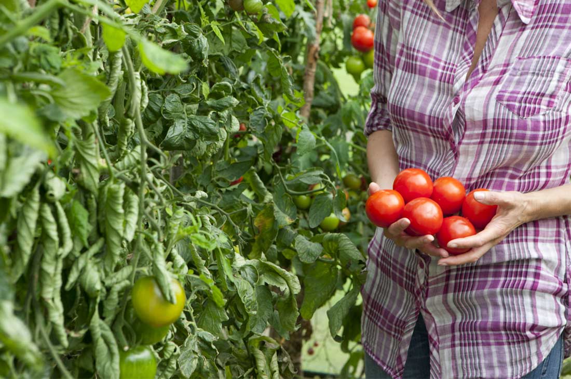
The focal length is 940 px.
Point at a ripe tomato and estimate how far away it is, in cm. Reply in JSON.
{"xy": [156, 302], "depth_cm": 109.5}
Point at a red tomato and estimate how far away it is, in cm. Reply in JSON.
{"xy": [423, 217], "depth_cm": 153.7}
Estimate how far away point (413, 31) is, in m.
1.67
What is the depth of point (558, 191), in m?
1.57
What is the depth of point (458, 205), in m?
1.59
